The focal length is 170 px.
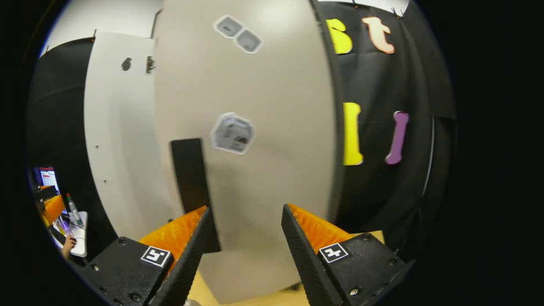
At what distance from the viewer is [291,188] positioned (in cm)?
26.7

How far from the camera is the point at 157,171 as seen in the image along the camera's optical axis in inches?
17.09

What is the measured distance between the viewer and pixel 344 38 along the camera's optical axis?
0.597 m

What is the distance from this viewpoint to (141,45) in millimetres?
304

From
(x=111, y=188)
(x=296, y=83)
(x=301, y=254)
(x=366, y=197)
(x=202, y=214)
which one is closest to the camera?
(x=301, y=254)

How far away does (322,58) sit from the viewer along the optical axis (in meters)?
0.237

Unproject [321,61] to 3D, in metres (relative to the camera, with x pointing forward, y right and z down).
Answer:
(0.237, 0.092, -0.171)

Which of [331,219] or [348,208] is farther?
[348,208]

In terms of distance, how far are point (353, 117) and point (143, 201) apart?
91.5cm

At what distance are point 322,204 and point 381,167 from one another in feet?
2.041

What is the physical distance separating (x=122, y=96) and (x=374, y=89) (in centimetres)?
100.5

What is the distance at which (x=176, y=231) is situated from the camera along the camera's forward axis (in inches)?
3.70

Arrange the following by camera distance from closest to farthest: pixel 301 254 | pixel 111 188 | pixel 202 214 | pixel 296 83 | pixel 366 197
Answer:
pixel 301 254 → pixel 202 214 → pixel 296 83 → pixel 111 188 → pixel 366 197

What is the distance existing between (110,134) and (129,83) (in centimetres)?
19.3

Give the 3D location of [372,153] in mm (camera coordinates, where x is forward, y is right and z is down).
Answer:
(715, 493, 7)

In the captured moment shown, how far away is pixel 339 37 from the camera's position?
60.3cm

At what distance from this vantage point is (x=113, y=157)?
34.9 centimetres

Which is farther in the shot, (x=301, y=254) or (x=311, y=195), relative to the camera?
(x=311, y=195)

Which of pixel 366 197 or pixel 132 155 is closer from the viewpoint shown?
pixel 132 155

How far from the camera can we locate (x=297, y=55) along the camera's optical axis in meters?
0.227

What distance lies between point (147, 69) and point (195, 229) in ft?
1.690

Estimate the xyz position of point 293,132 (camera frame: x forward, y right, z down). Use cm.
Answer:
(24.9, 3.2, -3.3)

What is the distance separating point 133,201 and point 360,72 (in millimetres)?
1100
